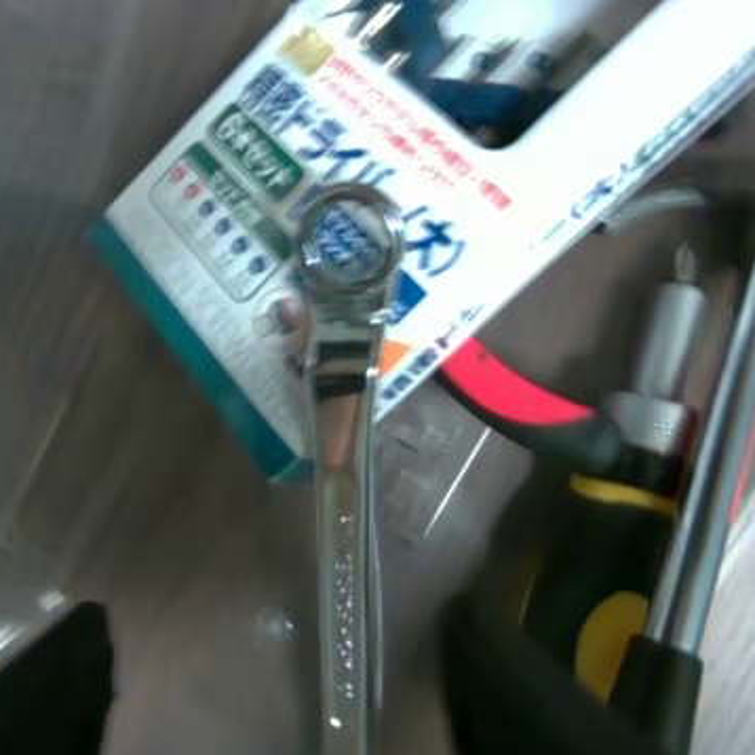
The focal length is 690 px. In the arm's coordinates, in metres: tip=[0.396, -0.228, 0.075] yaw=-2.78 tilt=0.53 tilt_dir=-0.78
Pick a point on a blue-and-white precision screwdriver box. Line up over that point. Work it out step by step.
Blue-and-white precision screwdriver box: at (313, 119)
Spot straight below the gripper: (361, 519)
Offset right in the picture ≈ -0.007 m
Offset up in the picture ≈ 0.090 m
Picture right, in the arm's axes = (cos(yaw), sin(yaw)) = (cos(-2.78), sin(-2.78)) = (-0.935, -0.354)
Picture up, in the arm's axes = (-sin(yaw), cos(yaw)) = (0.354, -0.935)
Move = offset right · picture right + offset up · picture up = -0.007 · (-0.935, -0.354) + 0.090 · (0.354, -0.935) = (0.038, -0.082) m
Target = tip + move = (0.396, -0.228) + (0.038, -0.082) = (0.434, -0.310) m
Length of the move = √(0.038² + (-0.082)²) = 0.090 m
Already lined up (within 0.02 m)? 0.090 ≥ 0.02, so no
